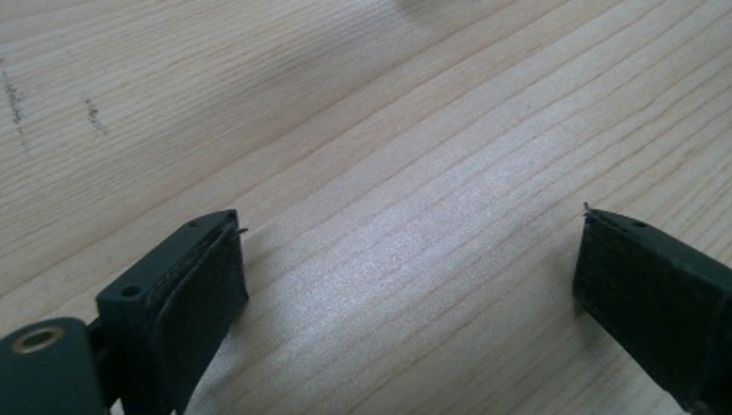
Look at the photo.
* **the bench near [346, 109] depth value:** 11.8 centimeters
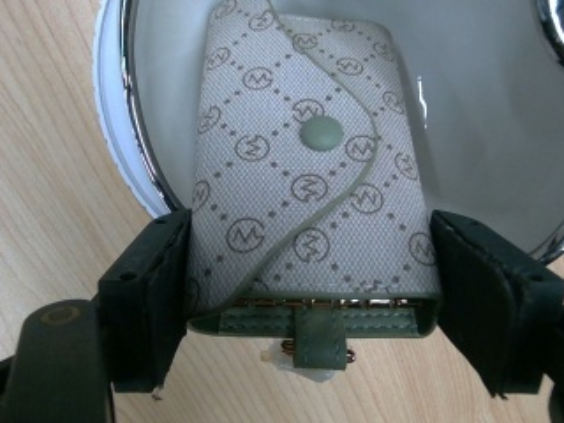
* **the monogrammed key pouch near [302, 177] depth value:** 8.7 centimeters
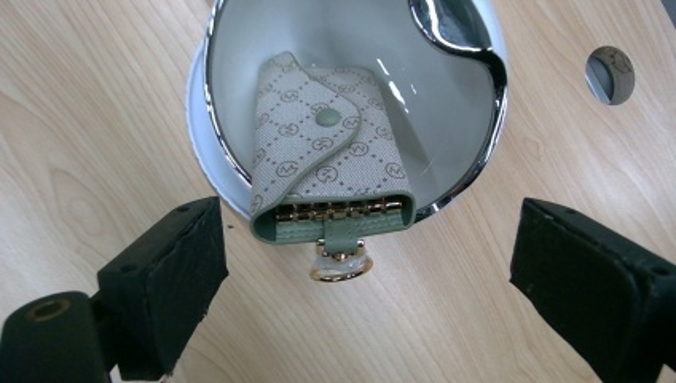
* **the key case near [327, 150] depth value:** 13.3 centimeters
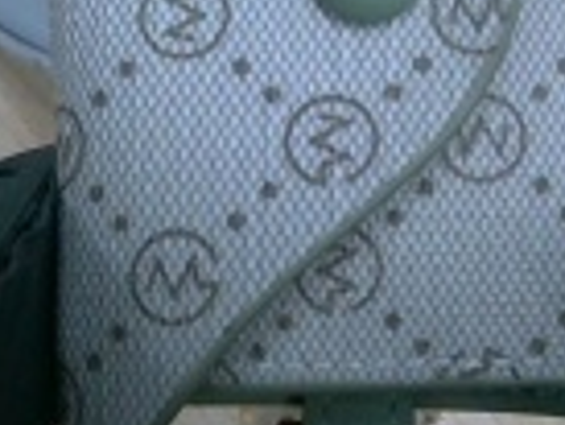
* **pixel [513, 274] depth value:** 8.3 centimeters
